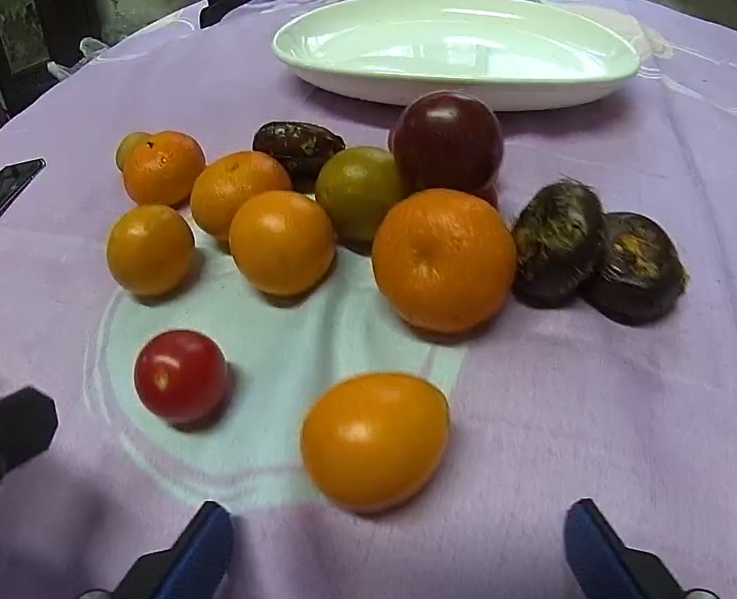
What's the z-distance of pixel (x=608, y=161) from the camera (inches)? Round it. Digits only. 9
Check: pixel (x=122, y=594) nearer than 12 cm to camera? Yes.
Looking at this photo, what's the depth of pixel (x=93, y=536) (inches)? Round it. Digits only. 5
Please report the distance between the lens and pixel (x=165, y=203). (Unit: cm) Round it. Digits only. 22
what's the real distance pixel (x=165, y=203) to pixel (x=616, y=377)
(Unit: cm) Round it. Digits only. 22
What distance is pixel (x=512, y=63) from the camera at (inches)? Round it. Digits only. 12
